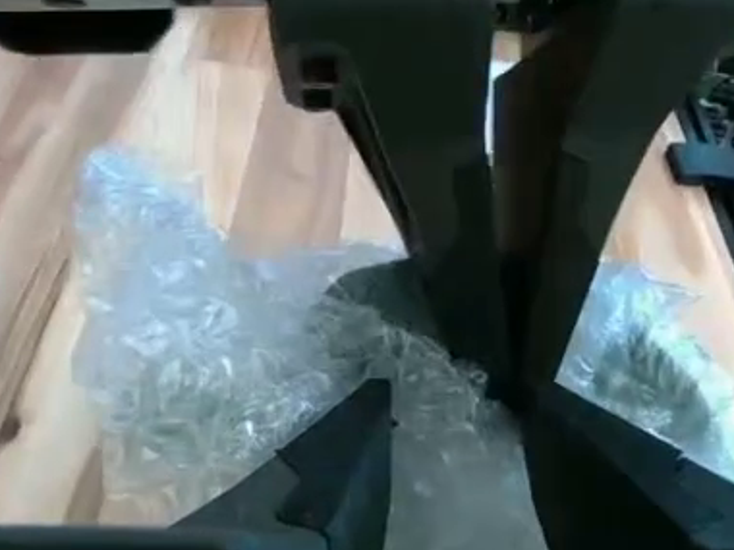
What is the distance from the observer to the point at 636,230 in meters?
0.289

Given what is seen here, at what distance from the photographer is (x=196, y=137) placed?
26.9 centimetres

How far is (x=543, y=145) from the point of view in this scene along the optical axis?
10.7 centimetres

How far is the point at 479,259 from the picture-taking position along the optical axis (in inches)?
4.23

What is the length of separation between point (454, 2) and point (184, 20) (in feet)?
0.878

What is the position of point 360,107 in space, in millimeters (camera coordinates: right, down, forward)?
(-1, -26, 98)

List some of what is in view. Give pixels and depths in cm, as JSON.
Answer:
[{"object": "bubble wrap", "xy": [265, 367], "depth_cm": 13.3}]

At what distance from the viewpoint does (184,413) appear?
135 mm

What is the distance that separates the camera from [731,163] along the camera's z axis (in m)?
0.326

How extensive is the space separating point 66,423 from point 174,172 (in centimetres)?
11.0

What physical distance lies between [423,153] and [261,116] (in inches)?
7.96

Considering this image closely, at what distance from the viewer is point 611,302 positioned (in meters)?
0.138

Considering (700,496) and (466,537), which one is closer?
(700,496)

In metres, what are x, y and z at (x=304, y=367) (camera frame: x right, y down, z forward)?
(-0.013, 0.019, 0.130)

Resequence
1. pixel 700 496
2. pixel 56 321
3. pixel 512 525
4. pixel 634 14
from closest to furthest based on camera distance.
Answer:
pixel 700 496
pixel 634 14
pixel 512 525
pixel 56 321

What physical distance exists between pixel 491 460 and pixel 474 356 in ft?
0.068

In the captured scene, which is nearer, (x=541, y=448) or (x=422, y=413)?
(x=541, y=448)

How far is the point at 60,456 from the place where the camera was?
0.587ft
